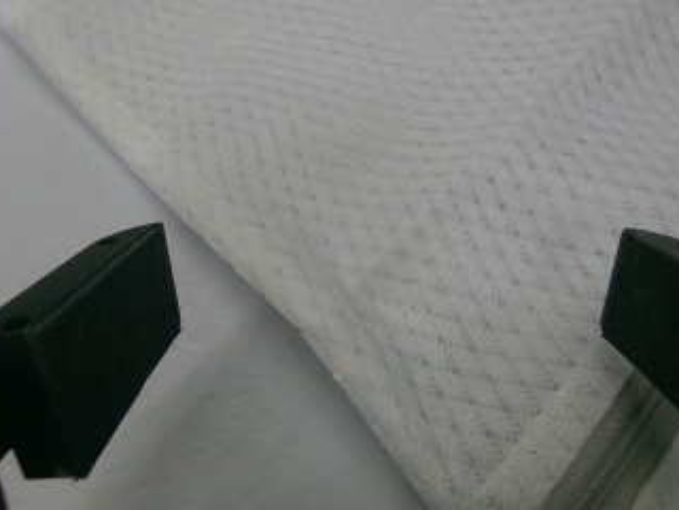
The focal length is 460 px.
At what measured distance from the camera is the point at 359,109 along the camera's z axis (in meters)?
0.149

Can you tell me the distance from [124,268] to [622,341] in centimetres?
9.2

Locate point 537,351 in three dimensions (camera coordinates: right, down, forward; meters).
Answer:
(0.048, 0.023, 0.109)

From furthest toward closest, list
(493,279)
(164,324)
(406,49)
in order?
(406,49) → (493,279) → (164,324)

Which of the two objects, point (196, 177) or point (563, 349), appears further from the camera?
point (196, 177)

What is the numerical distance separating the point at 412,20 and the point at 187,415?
5.82 inches

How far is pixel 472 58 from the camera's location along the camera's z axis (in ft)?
0.510

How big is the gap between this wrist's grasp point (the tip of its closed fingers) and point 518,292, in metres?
0.032

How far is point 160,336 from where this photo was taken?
3.46 inches

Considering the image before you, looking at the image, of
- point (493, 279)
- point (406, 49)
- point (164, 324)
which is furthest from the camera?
point (406, 49)

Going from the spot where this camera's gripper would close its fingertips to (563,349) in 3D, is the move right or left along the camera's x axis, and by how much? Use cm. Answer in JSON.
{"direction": "right", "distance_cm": 3.9}

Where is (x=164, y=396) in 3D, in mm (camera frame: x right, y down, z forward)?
(-43, 35, 115)

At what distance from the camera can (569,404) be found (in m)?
0.103

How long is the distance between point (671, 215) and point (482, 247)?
5.4 cm

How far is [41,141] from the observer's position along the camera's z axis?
6.29 inches

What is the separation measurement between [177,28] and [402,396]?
16.0 centimetres

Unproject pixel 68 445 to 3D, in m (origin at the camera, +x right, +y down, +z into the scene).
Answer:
(-0.038, 0.027, 0.065)

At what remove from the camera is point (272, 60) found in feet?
0.540

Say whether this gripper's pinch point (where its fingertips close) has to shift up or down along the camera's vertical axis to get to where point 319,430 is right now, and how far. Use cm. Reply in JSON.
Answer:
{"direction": "down", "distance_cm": 3.4}

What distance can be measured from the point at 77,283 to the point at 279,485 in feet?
0.206

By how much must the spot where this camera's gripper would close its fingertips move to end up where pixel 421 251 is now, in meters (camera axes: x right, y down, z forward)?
(0.007, -0.007, 0.012)

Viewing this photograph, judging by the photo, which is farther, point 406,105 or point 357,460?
point 406,105

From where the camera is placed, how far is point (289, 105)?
15.3cm

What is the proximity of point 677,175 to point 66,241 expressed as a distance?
0.594 ft

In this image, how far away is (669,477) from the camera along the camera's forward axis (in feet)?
0.316

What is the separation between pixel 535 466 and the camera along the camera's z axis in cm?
9.7

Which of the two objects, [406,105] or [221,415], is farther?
[406,105]
